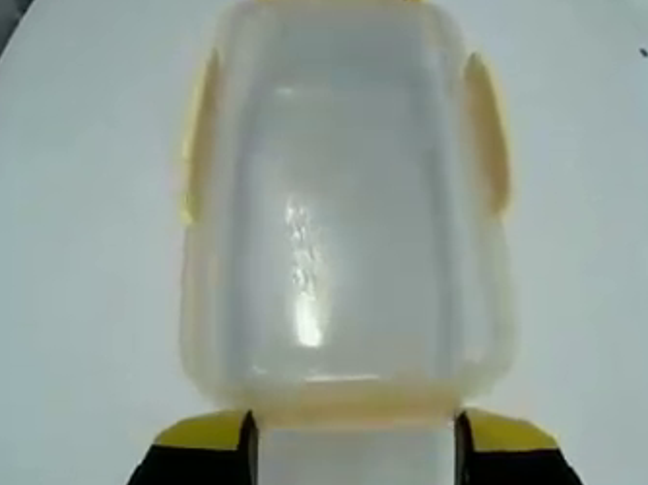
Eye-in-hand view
[request] 30 cm: is the surface at x=402, y=478 farther than that from the camera?
[reply] no
[request] Is the surface at x=383, y=276 nearer the camera than the surface at x=57, y=14, or is it the reverse?
[reply] the surface at x=383, y=276
[request] So is the surface at x=361, y=433 further from the camera than 8 cm, would you say?
[reply] yes
